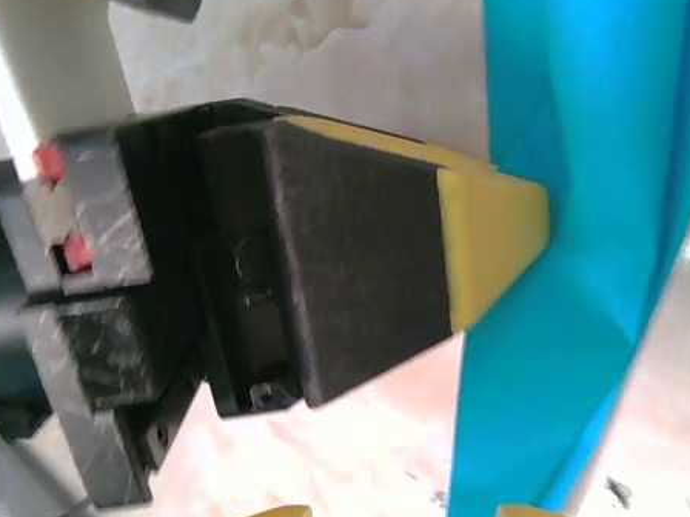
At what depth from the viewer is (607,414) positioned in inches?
5.27

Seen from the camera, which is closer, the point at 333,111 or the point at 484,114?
the point at 484,114

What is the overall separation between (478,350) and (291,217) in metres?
0.08

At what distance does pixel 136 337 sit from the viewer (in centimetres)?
9.0

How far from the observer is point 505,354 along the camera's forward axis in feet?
0.51

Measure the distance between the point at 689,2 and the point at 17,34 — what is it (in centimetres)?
12.4

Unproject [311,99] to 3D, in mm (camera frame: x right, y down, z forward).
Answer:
(-11, -56, 221)

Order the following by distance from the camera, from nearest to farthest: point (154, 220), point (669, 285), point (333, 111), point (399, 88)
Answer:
point (154, 220) → point (669, 285) → point (399, 88) → point (333, 111)

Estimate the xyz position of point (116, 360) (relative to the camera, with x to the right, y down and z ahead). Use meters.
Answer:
(-0.033, 0.015, 0.090)

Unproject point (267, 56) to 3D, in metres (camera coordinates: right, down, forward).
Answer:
(-0.029, -0.077, 0.242)

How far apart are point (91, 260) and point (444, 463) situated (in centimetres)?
12.2

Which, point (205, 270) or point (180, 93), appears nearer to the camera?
point (205, 270)

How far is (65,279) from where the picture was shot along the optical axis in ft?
0.30

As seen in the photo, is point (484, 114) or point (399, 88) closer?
point (484, 114)

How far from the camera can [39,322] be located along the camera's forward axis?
0.09 metres

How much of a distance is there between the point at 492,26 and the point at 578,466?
0.12m

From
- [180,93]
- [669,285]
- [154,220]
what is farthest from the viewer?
[180,93]

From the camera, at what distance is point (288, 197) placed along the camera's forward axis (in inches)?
4.08

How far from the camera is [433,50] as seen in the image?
0.18 metres

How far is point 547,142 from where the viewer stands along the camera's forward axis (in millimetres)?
147

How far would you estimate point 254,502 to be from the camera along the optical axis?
25.3cm

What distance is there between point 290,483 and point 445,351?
9.9cm
